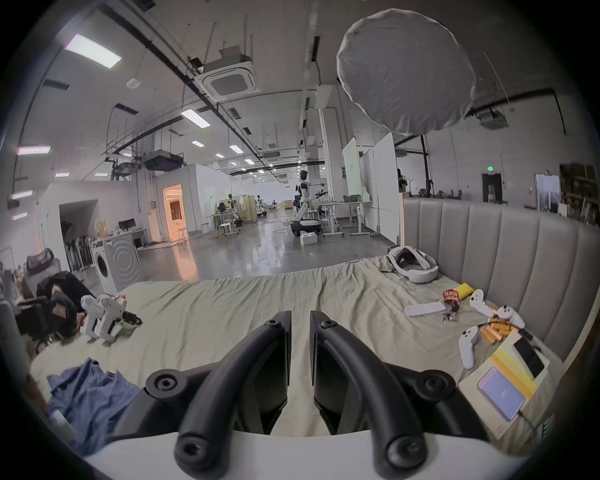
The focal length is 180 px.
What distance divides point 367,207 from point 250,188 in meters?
4.800

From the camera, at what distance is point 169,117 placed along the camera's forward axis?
132.70 inches

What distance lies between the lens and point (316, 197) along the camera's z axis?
3973 mm

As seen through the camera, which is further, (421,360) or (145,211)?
(145,211)

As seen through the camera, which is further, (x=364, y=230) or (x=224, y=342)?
(x=364, y=230)

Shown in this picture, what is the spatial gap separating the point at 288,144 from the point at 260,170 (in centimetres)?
171.6

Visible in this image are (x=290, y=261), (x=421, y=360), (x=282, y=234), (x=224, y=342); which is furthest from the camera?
(x=282, y=234)

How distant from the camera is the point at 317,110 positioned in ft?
17.740

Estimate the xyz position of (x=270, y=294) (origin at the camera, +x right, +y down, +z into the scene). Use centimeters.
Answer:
(-12.9, 23.8, 75.2)

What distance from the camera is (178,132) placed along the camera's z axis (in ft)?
16.160

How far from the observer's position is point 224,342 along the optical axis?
0.463m

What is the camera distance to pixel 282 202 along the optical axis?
6.589m

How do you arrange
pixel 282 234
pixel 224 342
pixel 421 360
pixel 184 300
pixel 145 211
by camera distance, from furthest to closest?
1. pixel 145 211
2. pixel 282 234
3. pixel 184 300
4. pixel 224 342
5. pixel 421 360

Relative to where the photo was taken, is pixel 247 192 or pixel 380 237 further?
pixel 247 192

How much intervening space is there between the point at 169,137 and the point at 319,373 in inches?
308.50

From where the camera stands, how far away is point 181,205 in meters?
6.091

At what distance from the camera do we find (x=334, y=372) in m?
0.065

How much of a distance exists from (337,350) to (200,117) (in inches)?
204.56

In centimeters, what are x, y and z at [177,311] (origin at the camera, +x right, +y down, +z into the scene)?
(-53.9, 31.1, 61.9)

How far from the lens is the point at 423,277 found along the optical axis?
0.630m

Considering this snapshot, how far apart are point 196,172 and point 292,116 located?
170.27 inches

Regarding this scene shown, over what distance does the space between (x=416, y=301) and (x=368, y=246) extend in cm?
246.5

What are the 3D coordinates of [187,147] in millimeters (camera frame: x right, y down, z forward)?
(-4561, -3776, 5623)
